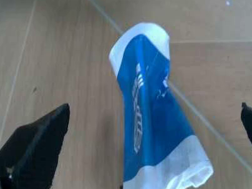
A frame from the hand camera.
Prompt: does the blue-white wrapper located at (152,144) sit further than 300 mm away from the lens
Response: No

Prompt: Is the camera closer to the surface at (6,24) than to the surface at (182,175)?
Response: No

Prompt: Which would the camera see as farther away: the surface at (93,34) or the surface at (203,132)?
Response: The surface at (93,34)

Prompt: Give me the depth of the surface at (177,23).
Response: About 252 mm

